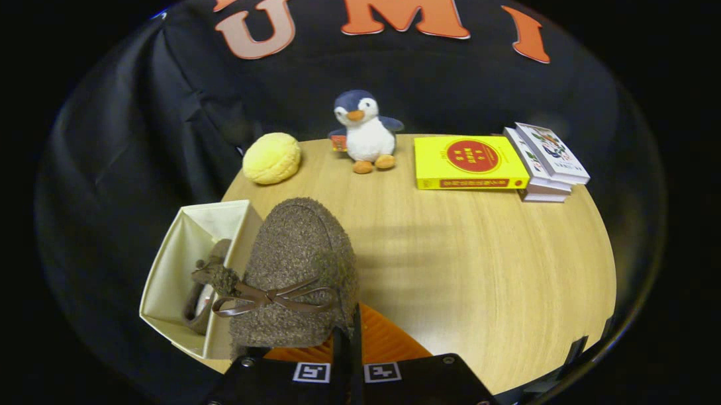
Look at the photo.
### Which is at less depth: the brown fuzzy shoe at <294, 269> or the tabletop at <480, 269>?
the brown fuzzy shoe

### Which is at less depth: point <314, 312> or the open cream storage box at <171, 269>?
point <314, 312>

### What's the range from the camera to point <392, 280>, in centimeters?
35.6 cm

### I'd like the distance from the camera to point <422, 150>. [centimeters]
51.9 cm

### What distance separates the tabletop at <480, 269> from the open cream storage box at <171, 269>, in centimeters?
58.5 cm

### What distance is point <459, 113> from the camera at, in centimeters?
60.5 cm

